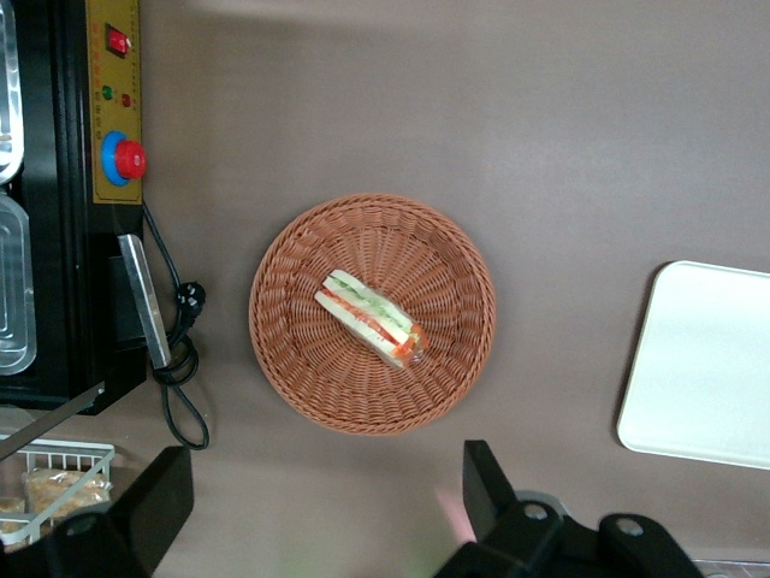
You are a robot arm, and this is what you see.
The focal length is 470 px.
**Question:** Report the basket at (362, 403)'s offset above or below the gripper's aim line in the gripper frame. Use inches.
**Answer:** 6.3 inches down

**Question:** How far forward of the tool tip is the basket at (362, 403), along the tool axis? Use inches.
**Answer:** 16.4 inches

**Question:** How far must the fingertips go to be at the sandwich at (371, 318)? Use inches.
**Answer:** 14.7 inches

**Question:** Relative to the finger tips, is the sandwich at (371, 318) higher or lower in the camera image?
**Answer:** higher

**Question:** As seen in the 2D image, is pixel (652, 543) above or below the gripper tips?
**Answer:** below

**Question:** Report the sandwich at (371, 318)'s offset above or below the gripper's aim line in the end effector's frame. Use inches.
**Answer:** 1.4 inches down

